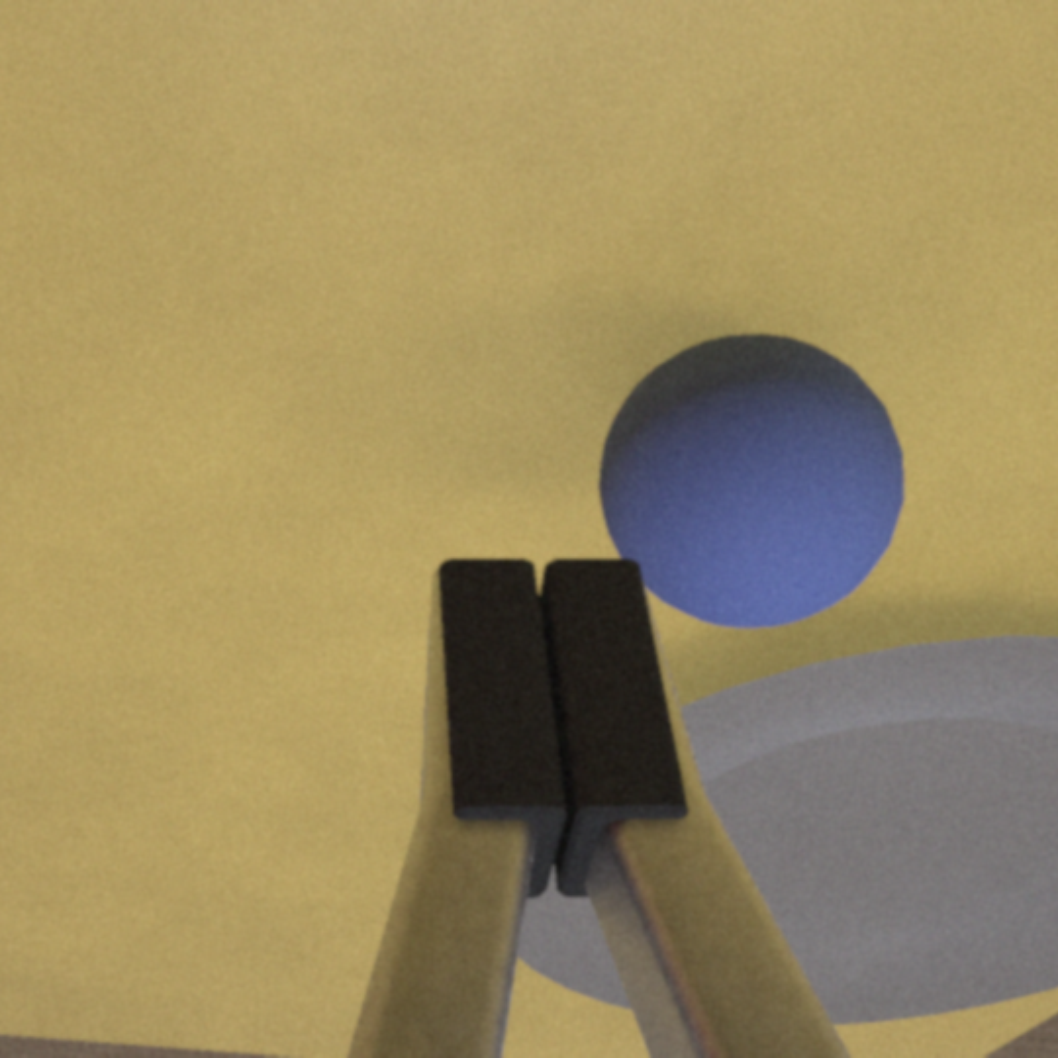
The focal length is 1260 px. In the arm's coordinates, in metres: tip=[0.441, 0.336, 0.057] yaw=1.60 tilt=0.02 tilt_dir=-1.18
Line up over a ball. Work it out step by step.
Ball: pixel (751, 480)
Going straight down, the gripper lands at: (479, 76)
Error right in the picture ~ 0.049 m
Error up in the picture ~ -0.047 m
Picture right, in the arm's axes = (cos(yaw), sin(yaw)) = (cos(1.60), sin(1.60)) = (-0.029, 1.000)
Picture up, in the arm's axes = (-sin(yaw), cos(yaw)) = (-1.000, -0.029)
Move = error right * picture right + error up * picture up = 0.049 * (-0.029, 1.000) + (-0.047) * (-1.000, -0.029) = (0.046, 0.050) m
Target = tip + move = (0.441, 0.336) + (0.046, 0.050) = (0.487, 0.386) m
Length of the move = sqrt(0.046**2 + 0.050**2) = 0.068 m
Already lined up (within 0.02 m)? 0.068 >= 0.02, so no
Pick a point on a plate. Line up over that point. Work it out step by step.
Plate: pixel (902, 825)
Going straight down, the gripper lands at: (479, 76)
Error right in the picture ~ 0.153 m
Error up in the picture ~ -0.248 m
Picture right, in the arm's axes = (cos(yaw), sin(yaw)) = (cos(1.60), sin(1.60)) = (-0.029, 1.000)
Picture up, in the arm's axes = (-sin(yaw), cos(yaw)) = (-1.000, -0.029)
Move = error right * picture right + error up * picture up = 0.153 * (-0.029, 1.000) + (-0.248) * (-1.000, -0.029) = (0.244, 0.160) m
Target = tip + move = (0.441, 0.336) + (0.244, 0.160) = (0.685, 0.496) m
Length of the move = sqrt(0.244**2 + 0.160**2) = 0.292 m
Already lined up (within 0.02 m)? 0.292 >= 0.02, so no
